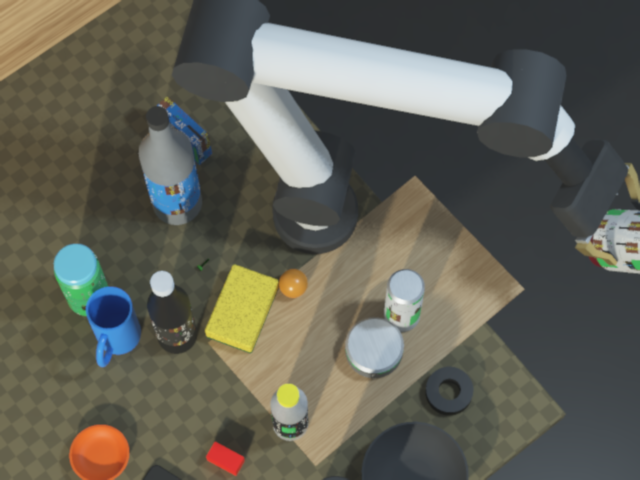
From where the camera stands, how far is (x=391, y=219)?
7.849 ft

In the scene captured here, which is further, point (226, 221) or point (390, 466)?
point (226, 221)

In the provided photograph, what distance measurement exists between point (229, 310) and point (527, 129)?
0.562 m

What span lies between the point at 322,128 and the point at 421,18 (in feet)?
1.159

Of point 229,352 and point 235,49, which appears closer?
point 235,49

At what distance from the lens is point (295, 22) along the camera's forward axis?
355.0 cm

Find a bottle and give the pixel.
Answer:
(289, 412)

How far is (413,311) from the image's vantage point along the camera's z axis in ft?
7.362

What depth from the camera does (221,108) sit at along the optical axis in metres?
2.462

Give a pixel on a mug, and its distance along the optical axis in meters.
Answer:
(109, 316), 2.334 meters

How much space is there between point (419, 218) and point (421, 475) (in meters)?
0.397

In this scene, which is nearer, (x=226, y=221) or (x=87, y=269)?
(x=87, y=269)

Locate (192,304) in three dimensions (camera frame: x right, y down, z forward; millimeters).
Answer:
(-190, 96, 2345)

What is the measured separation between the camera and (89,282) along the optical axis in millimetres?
2223

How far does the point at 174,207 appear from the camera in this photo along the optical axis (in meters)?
2.327

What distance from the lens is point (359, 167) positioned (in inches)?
134.61

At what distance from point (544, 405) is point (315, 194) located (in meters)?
0.458

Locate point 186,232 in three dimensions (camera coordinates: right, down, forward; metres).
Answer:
(-0.203, -0.011, 2.387)

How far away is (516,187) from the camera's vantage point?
340.0cm
